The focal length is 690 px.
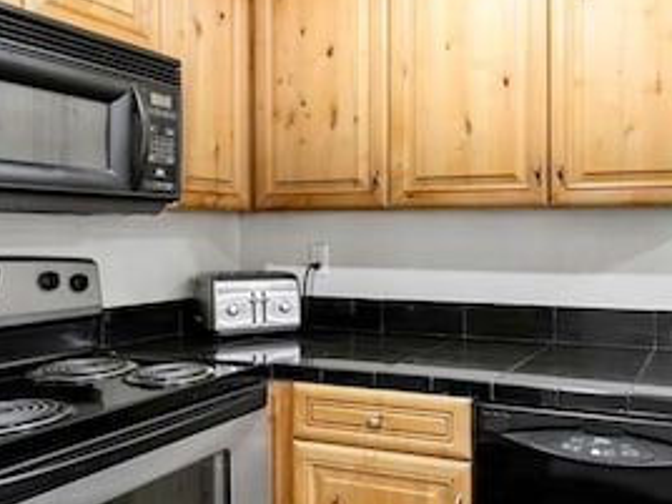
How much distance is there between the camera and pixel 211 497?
5.67 feet

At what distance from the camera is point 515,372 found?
1.65 m

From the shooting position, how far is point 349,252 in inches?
98.8

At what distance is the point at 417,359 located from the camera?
1.88m

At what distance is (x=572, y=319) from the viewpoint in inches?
81.0

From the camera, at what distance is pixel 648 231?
1.96m

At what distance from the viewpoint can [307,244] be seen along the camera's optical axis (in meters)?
2.61

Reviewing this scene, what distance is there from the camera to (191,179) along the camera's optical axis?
84.9 inches

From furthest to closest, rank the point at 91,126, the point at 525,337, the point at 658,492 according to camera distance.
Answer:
the point at 525,337 → the point at 91,126 → the point at 658,492

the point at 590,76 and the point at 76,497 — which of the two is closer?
the point at 76,497

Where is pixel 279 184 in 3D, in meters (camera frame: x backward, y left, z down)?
(-2.31, 0.16, -0.22)

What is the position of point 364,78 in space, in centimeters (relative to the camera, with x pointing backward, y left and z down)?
(-213, -11, -53)

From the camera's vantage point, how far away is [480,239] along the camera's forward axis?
88.5 inches

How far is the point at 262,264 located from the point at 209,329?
17.7 inches

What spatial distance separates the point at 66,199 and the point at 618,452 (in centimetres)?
138

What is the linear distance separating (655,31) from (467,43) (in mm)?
529

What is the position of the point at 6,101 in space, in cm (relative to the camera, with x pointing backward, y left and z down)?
(-160, 66, -31)

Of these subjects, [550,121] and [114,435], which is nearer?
[114,435]

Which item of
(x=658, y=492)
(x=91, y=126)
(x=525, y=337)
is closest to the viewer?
(x=658, y=492)

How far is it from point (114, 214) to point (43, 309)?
0.31 metres

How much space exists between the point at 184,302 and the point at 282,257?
15.0 inches

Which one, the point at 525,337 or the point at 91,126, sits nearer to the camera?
the point at 91,126

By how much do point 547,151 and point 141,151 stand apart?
1046mm
